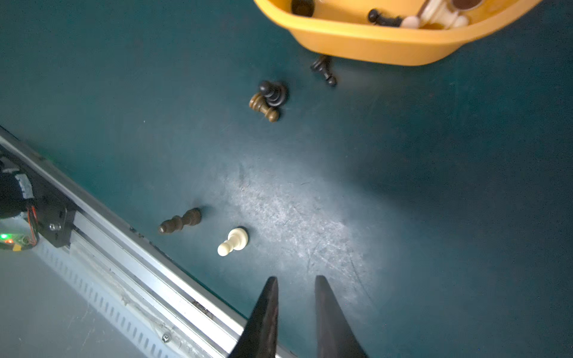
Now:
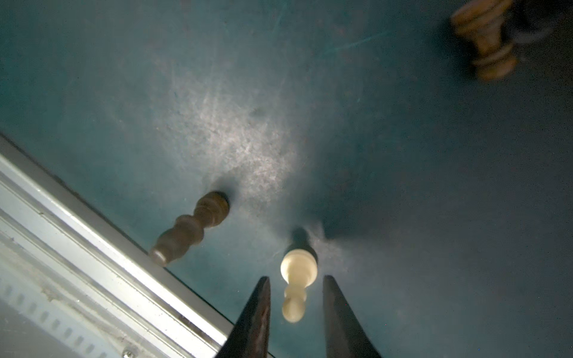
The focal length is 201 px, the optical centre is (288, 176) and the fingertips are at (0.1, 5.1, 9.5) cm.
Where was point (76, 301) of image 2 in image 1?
[138, 302]
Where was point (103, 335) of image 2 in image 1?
[151, 325]
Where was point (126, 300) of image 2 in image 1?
[163, 295]
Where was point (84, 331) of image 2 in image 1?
[142, 326]
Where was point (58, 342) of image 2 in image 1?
[130, 341]
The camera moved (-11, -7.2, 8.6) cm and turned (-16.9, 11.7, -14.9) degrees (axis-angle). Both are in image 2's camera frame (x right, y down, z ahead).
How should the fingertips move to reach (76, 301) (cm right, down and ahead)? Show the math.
In image 1: (138, 302)
Lens distortion: small
Without the rotation = (138, 302) rotated by (16.9, -11.7, 14.9) degrees = (61, 198)
Shift in y = 198 - 301 = -103 px
Pixels from centre = 198 - 176 = 22 px
Depth = (focal length * move down - pixels from centre * move ahead) / shift = (201 * (-7.2) - 22 * 8.6) / (-103) = (-1447.2 - 189.2) / (-103) = -1636.4 / (-103) = 15.9 cm
Right of the camera ~ -16.8 cm
Down from the camera ~ 9.2 cm
Offset = (right, down, depth) - fingertips = (-16.8, 9.2, 15.9) - (0.1, 5.1, 9.5) = (-16.9, 4.1, 6.4) cm
Between the fingers? no
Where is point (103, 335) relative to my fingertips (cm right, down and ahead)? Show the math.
In image 1: (151, 325)
Lens distortion: small
Without the rotation = (151, 325) rotated by (16.9, -11.7, 14.9) degrees = (78, 222)
Shift in y = 222 - 335 = -113 px
Pixels from centre = 222 - 176 = 46 px
Depth = (focal length * move down - pixels from centre * move ahead) / shift = (201 * (-7.2) - 46 * 8.6) / (-113) = (-1447.2 - 395.6) / (-113) = -1842.8 / (-113) = 16.3 cm
Right of the camera ~ -15.1 cm
Down from the camera ~ 12.0 cm
Offset = (right, down, depth) - fingertips = (-15.1, 12.0, 16.3) - (0.1, 5.1, 9.5) = (-15.2, 6.9, 6.8) cm
Between the fingers? no
